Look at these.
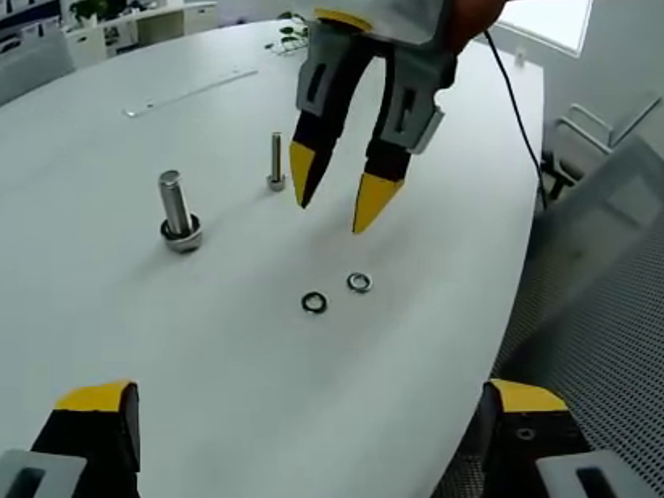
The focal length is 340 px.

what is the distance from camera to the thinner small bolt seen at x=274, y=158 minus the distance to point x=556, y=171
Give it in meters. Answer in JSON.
{"value_m": -1.053}

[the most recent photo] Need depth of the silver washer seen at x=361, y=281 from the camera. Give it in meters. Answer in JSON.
{"value_m": 0.268}

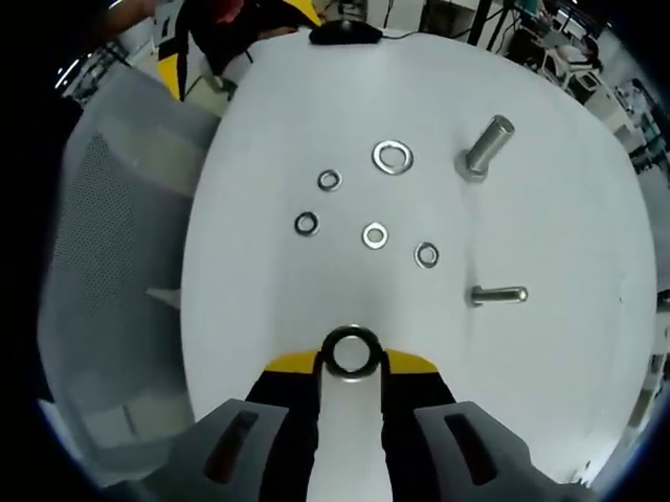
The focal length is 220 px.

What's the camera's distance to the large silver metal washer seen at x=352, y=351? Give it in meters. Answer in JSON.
{"value_m": 0.148}

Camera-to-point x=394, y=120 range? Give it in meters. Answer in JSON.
{"value_m": 0.183}

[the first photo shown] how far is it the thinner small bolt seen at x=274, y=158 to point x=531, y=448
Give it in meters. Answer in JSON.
{"value_m": 0.305}

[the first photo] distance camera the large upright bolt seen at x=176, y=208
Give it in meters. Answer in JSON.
{"value_m": 0.241}

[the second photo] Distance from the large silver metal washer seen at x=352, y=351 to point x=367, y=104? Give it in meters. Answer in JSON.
{"value_m": 0.229}

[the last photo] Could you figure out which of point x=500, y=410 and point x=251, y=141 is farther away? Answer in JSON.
{"value": "point x=251, y=141"}

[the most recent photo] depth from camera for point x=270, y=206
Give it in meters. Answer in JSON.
{"value_m": 0.173}

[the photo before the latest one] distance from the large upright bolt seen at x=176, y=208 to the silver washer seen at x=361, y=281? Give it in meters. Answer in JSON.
{"value_m": 0.155}

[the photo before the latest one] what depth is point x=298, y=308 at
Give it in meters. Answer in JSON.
{"value_m": 0.242}

